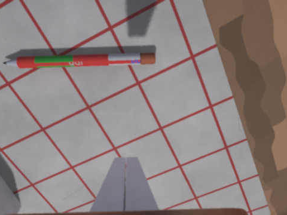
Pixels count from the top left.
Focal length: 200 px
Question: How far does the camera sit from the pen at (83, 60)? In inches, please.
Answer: Approximately 6.8 inches.

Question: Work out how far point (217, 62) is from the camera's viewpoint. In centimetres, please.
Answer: It's roughly 19.2 centimetres from the lens.

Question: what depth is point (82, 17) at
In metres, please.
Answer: Estimated at 0.168 metres.

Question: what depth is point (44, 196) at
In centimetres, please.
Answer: Around 23.9 centimetres.

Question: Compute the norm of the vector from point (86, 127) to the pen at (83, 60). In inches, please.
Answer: Close to 2.8 inches.

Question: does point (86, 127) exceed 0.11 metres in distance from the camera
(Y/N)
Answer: Y

